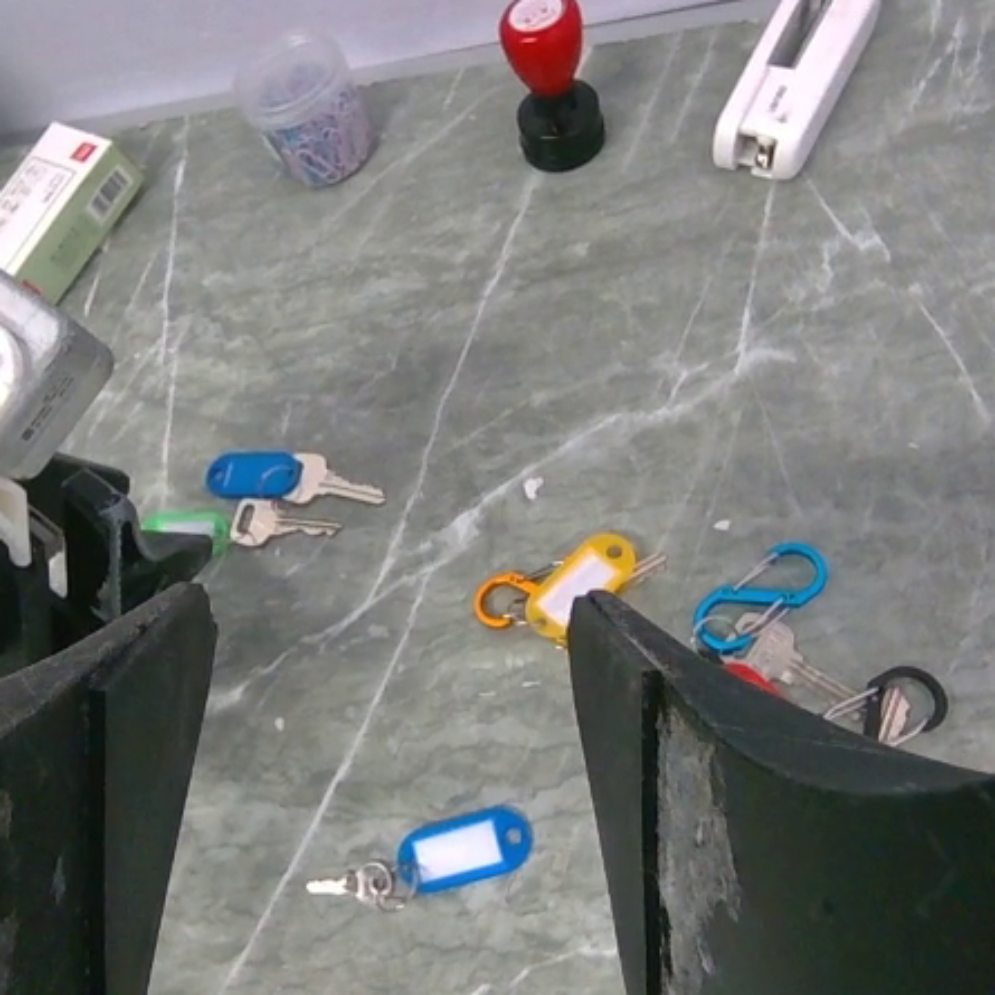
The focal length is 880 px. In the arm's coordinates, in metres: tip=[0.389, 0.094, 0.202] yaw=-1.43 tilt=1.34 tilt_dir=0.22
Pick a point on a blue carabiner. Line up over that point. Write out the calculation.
Blue carabiner: pixel (743, 593)
Spot straight below the gripper: (580, 766)
Gap right in the picture ≈ 0.064 m
Gap up in the picture ≈ 0.057 m
Picture right, in the arm's axes = (cos(yaw), sin(yaw)) = (cos(-1.43), sin(-1.43)) = (0.140, -0.990)
Picture up, in the arm's axes = (-sin(yaw), cos(yaw)) = (0.990, 0.140)
Move = gap right × picture right + gap up × picture up = 0.064 × (0.140, -0.990) + 0.057 × (0.990, 0.140) = (0.065, -0.055) m
New position = tip + move = (0.389, 0.094) + (0.065, -0.055) = (0.454, 0.039) m
Length of the move = √(0.065² + (-0.055)²) = 0.085 m
Lined up before the move (within 0.02 m)? 0.085 ≥ 0.02, so no
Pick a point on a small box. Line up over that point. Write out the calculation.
Small box: pixel (41, 229)
Spot straight below the gripper: (580, 766)
Gap right in the picture ≈ -0.262 m
Gap up in the picture ≈ 0.285 m
Picture right, in the arm's axes = (cos(yaw), sin(yaw)) = (cos(-1.43), sin(-1.43)) = (0.140, -0.990)
Picture up, in the arm's axes = (-sin(yaw), cos(yaw)) = (0.990, 0.140)
Move = gap right × picture right + gap up × picture up = -0.262 × (0.140, -0.990) + 0.285 × (0.990, 0.140) = (0.245, 0.299) m
New position = tip + move = (0.389, 0.094) + (0.245, 0.299) = (0.634, 0.393) m
Length of the move = √(0.245² + 0.299²) = 0.387 m
Lined up before the move (within 0.02 m)? 0.387 ≥ 0.02, so no
